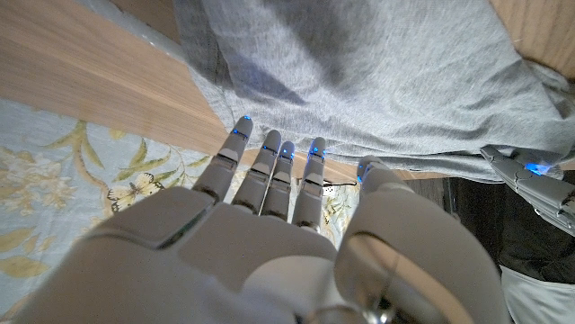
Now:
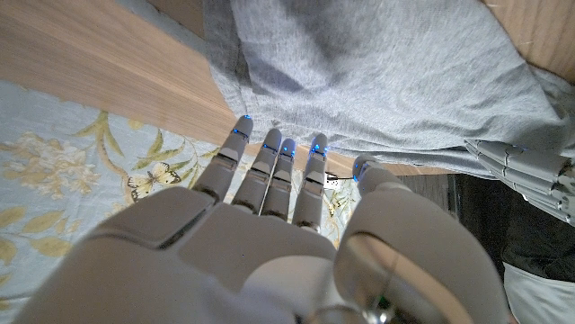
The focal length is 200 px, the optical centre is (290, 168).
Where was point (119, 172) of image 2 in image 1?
[97, 184]
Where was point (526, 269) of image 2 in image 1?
[522, 272]
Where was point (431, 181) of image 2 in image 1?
[426, 185]
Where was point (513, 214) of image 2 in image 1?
[507, 217]
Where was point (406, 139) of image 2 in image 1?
[401, 143]
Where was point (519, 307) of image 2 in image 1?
[518, 311]
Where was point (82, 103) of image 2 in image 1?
[57, 112]
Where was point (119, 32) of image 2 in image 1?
[84, 35]
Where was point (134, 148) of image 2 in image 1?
[115, 159]
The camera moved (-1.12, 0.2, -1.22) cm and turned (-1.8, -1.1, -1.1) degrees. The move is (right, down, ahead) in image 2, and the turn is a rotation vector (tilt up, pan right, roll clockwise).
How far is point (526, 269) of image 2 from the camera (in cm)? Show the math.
Same point in image 1: (522, 272)
Lens distortion: small, but non-square pixels can throw off triangulation
Estimated depth: about 87.8 cm
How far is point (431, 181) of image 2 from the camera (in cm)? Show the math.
Same point in image 1: (426, 185)
Lens distortion: small
With the camera's turn undone = (426, 185) rotated by (1.8, 1.1, 1.1) degrees = (431, 182)
Disparity in y = 182 - 181 = 1 px, too small to triangulate
Estimated depth: about 157.0 cm
